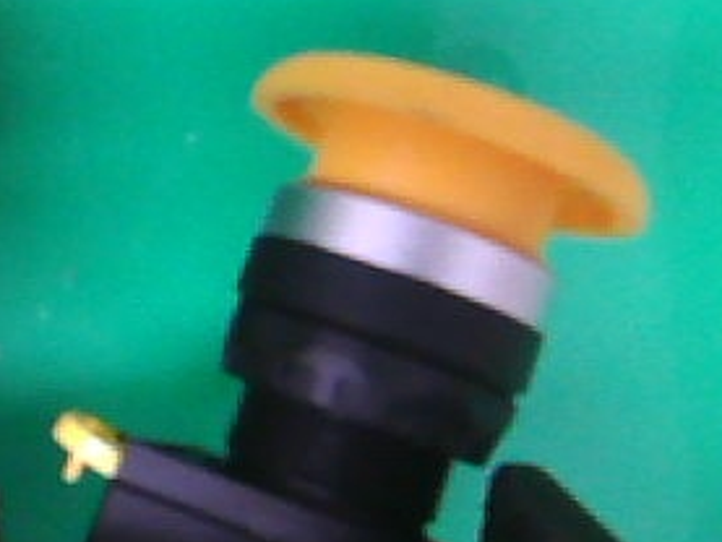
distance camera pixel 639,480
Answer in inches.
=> Roughly 7.5 inches from the viewpoint.
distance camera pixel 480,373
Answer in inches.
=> Roughly 4.3 inches from the viewpoint.
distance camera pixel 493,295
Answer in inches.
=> Roughly 4.3 inches from the viewpoint.
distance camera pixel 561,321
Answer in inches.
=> Roughly 7.3 inches from the viewpoint.
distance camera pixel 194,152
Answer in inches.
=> Roughly 6.6 inches from the viewpoint.
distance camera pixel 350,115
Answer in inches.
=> Roughly 4.5 inches from the viewpoint.
